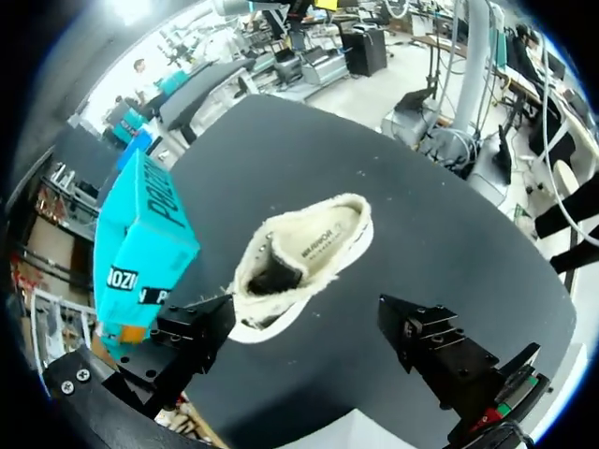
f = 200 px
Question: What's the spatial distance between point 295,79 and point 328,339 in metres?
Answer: 2.405

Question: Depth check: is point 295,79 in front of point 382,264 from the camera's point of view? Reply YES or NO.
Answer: NO

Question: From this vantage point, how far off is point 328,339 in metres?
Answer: 0.236

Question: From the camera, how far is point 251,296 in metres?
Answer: 0.205

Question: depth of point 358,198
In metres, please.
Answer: 0.244

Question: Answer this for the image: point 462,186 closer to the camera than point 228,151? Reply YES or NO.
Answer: YES

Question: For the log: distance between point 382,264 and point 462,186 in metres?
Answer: 0.198

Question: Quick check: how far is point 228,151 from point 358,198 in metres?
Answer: 0.378

